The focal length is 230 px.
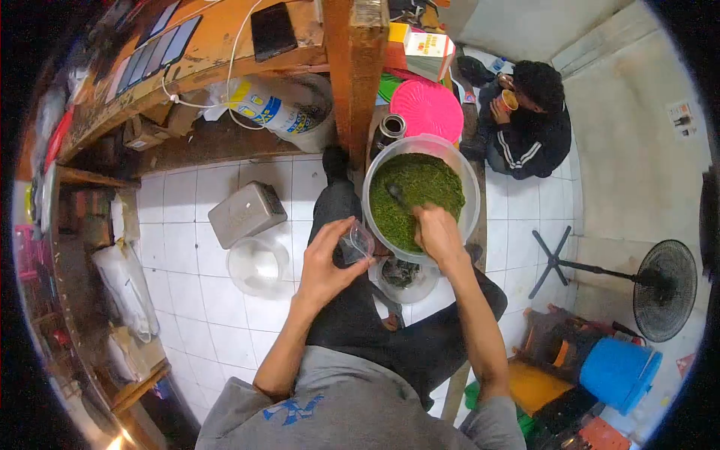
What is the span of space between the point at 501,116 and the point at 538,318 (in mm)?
1427

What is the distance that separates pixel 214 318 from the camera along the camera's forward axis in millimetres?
1010

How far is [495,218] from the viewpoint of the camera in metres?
1.191

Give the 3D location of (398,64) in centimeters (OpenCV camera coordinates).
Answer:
(9.9, -49.1, 58.3)

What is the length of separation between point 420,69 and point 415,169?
14.17 inches

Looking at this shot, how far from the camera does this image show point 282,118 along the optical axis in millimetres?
604

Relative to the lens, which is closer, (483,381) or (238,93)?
(483,381)

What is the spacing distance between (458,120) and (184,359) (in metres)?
1.898

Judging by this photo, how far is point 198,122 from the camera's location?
844 millimetres

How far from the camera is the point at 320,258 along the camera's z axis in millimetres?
331

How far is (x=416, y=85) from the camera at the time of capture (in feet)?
2.050

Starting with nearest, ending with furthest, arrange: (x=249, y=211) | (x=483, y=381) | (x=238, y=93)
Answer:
(x=483, y=381)
(x=238, y=93)
(x=249, y=211)

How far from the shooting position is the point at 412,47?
516 mm

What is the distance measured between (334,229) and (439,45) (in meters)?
0.590

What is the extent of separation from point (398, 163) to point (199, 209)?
111.2 cm

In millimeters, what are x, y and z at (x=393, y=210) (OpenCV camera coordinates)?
(58, -30, 505)

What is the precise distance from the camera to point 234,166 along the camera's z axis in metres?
1.029

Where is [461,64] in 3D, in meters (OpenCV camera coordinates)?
(0.605, -1.016, 1.125)

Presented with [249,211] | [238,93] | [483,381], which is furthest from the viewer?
[249,211]

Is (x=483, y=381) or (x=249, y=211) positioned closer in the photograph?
(x=483, y=381)

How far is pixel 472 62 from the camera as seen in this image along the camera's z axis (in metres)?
1.080

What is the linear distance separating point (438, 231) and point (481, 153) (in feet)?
3.218
